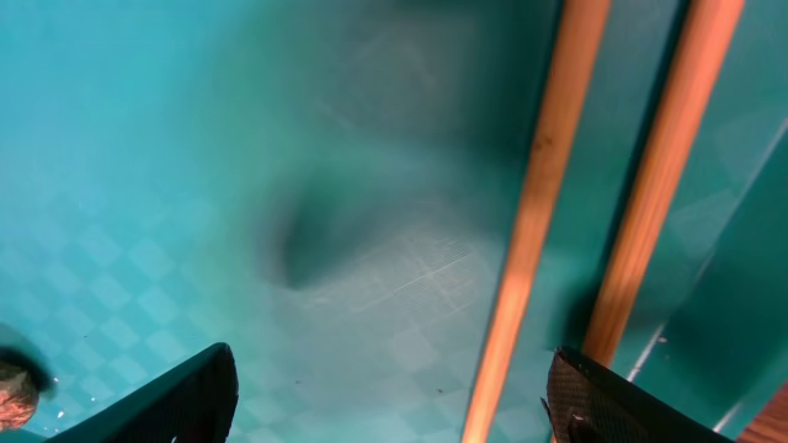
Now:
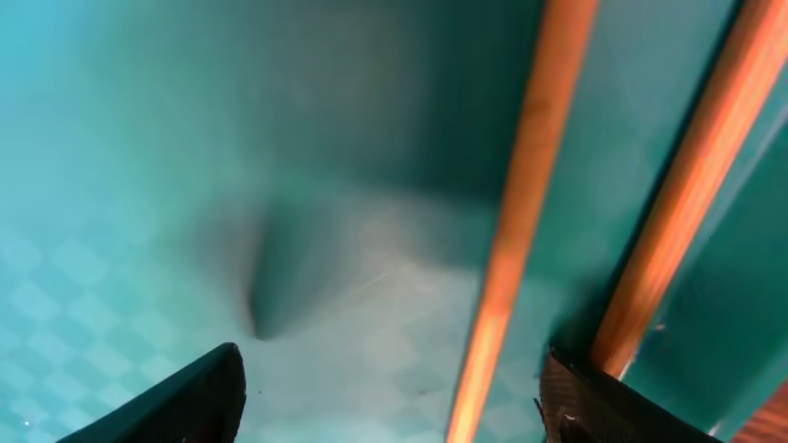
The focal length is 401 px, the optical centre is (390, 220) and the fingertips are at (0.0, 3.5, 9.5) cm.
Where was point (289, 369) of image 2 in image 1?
[321, 361]
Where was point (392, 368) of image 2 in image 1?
[414, 367]
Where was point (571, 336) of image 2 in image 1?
[573, 337]
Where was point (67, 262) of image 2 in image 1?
[139, 258]
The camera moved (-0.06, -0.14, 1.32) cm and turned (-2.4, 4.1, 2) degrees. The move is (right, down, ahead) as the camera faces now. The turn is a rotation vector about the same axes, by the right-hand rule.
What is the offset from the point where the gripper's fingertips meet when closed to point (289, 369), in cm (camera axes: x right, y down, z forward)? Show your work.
In image 1: (321, 361)
Lens distortion: small
Corrected for the turn = (321, 361) rotated by (2.4, -4.1, -2) degrees = (297, 347)
Shift in y = 347 - 369 = -22 px
Pixels from centre = 347 - 220 = 127 px
Depth = (focal length × move down - pixels from centre × move ahead) / shift = (401 × (-0.14) - 127 × 1.32) / (-22) = (-56.14 - 167.64) / (-22) = -223.78 / (-22) = 10.2 cm
Right of the camera = (x - centre x) × depth / focal length = (289 - 390) × 10.2 / 401 = -2.6 cm
Down from the camera = (y - centre y) × depth / focal length = (369 - 220) × 10.2 / 401 = 3.8 cm
From the fingertips = (right, down, depth) - fingertips = (-2.6, 3.8, 10.2) - (0.0, 3.5, 9.5) = (-2.6, 0.3, 0.7) cm
Between the fingers? maybe
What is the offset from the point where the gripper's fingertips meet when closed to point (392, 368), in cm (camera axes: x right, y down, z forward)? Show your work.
In image 1: (414, 367)
Lens distortion: small
Corrected for the turn = (414, 367) rotated by (2.4, -4.1, -2) degrees = (390, 348)
Shift in y = 348 - 368 = -20 px
Pixels from centre = 348 - 220 = 128 px
Depth = (focal length × move down - pixels from centre × move ahead) / shift = (401 × (-0.14) - 128 × 1.32) / (-20) = (-56.14 - 168.96) / (-20) = -225.1 / (-20) = 11.3 cm
Right of the camera = (x - centre x) × depth / focal length = (392 - 390) × 11.3 / 401 = 0.1 cm
Down from the camera = (y - centre y) × depth / focal length = (368 - 220) × 11.3 / 401 = 4.2 cm
From the fingertips = (right, down, depth) - fingertips = (0.1, 4.2, 11.3) - (0.0, 3.5, 9.5) = (0.1, 0.7, 1.8) cm
Between the fingers? maybe
